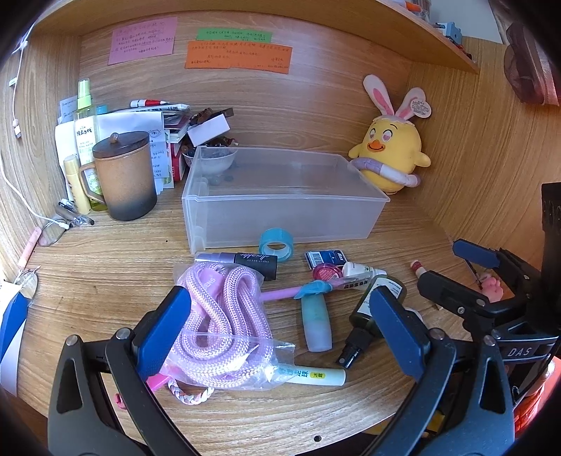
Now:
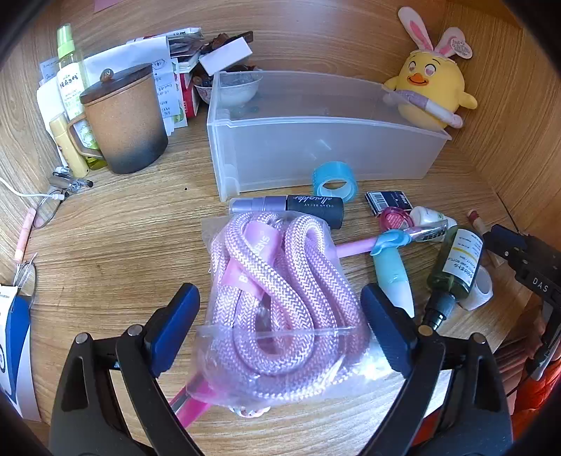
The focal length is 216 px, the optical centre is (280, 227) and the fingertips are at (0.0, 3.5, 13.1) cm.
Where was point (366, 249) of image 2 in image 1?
[292, 294]
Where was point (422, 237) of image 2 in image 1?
[343, 286]
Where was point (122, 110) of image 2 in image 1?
[124, 171]
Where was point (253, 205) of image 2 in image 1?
[211, 258]
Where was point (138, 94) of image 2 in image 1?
[137, 159]
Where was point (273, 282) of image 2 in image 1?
[211, 307]
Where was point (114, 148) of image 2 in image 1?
[115, 199]
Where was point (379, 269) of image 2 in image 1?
[304, 310]
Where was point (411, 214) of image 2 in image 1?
[343, 268]
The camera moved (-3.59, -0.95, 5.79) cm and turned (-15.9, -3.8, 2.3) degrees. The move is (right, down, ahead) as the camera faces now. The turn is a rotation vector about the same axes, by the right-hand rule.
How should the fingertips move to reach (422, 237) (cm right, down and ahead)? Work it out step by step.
In image 1: (343, 286)
Lens distortion: too large to triangulate
Estimated depth ≈ 14.5 cm
Right of the camera ≈ 11.3 cm
Down from the camera ≈ 0.8 cm
Offset = (right, down, depth) - fingertips = (11.3, 0.8, 14.5) - (0.0, 3.5, 13.1) = (11.3, -2.7, 1.4) cm
Is that point where the fingertips would close? no
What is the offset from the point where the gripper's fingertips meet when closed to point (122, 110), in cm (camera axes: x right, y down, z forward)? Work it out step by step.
In image 1: (124, 171)
Lens distortion: too large to triangulate
Estimated depth ≈ 14.3 cm
Right of the camera ≈ -15.3 cm
Down from the camera ≈ -11.2 cm
Offset = (right, down, depth) - fingertips = (-15.3, -11.2, 14.3) - (0.0, 3.5, 13.1) = (-15.3, -14.7, 1.2) cm
Is that point where the fingertips would close? no
